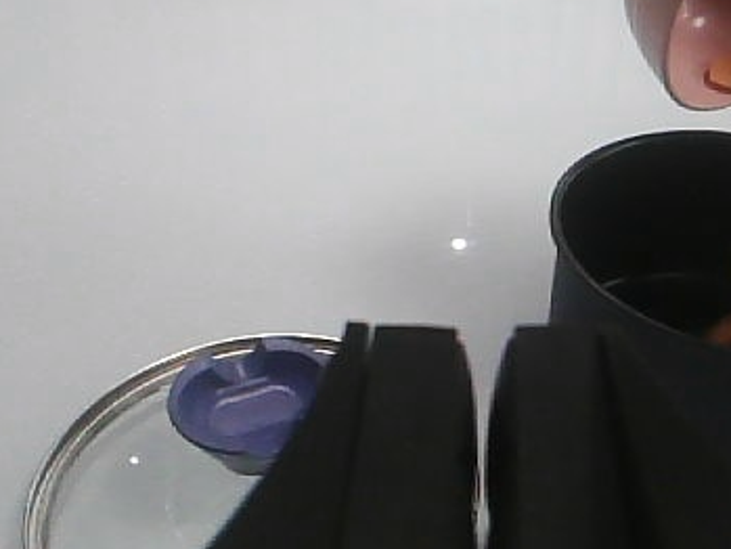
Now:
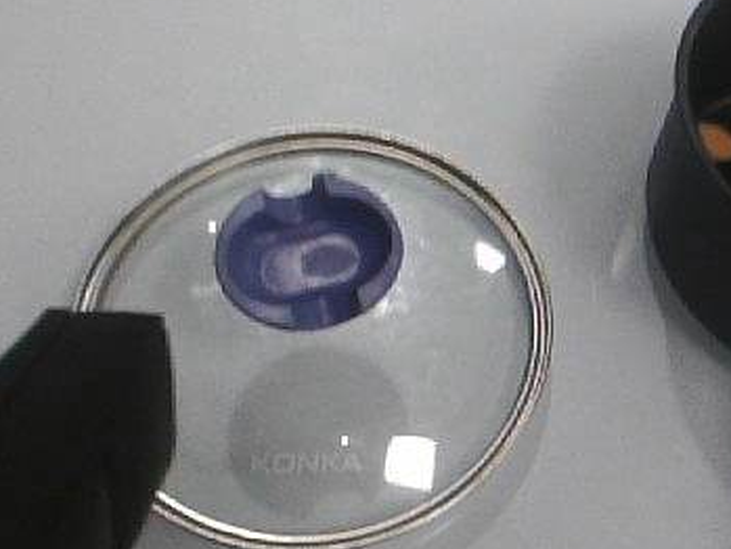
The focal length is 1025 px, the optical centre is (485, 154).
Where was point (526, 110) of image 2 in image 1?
[435, 313]
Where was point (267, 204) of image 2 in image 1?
[212, 365]
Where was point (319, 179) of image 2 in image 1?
[258, 343]
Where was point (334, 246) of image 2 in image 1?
[275, 393]
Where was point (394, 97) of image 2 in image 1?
[318, 315]
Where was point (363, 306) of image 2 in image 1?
hidden
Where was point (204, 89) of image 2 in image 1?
[144, 325]
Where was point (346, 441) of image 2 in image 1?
out of view
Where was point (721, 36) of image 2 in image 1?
[587, 219]
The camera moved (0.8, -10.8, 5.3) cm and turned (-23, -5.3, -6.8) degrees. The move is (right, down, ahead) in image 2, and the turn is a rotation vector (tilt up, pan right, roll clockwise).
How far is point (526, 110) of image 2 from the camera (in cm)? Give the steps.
Match in image 1: (435, 313)
Lens distortion: small
Without the rotation = (435, 313) rotated by (23, 5.3, 6.8) degrees = (537, -106)
Shift in y = -106 - 110 = -216 px
Pixels from centre = -106 - 154 = -260 px
Depth = (focal length · move down - pixels from centre · move ahead) / shift = (1025 · (-10.8) - (-260) · 5.3) / (-216) = (-11070 - (-1378)) / (-216) = -9692 / (-216) = 44.9 cm
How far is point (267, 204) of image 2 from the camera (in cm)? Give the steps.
Match in image 1: (212, 365)
Lens distortion: small
Without the rotation = (212, 365) rotated by (23, 5.3, 6.8) degrees = (313, -79)
Shift in y = -79 - 204 = -283 px
Pixels from centre = -79 - 154 = -233 px
Depth = (focal length · move down - pixels from centre · move ahead) / shift = (1025 · (-10.8) - (-233) · 5.3) / (-283) = (-11070 - (-1234.9)) / (-283) = -9835.1 / (-283) = 34.8 cm
